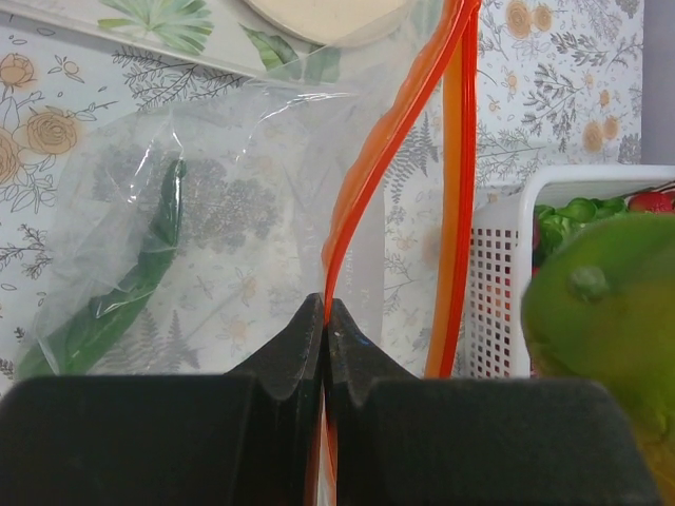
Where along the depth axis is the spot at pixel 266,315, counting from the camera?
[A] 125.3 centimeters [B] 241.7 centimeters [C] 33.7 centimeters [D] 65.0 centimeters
[C] 33.7 centimeters
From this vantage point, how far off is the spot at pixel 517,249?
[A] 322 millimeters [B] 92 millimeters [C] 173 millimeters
[A] 322 millimeters
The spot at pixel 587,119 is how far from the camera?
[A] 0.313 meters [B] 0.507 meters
[B] 0.507 meters
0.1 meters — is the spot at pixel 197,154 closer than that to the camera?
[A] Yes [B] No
[B] No
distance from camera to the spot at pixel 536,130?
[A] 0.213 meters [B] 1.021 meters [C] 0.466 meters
[C] 0.466 meters
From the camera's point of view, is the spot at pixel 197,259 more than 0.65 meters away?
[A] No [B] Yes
[A] No
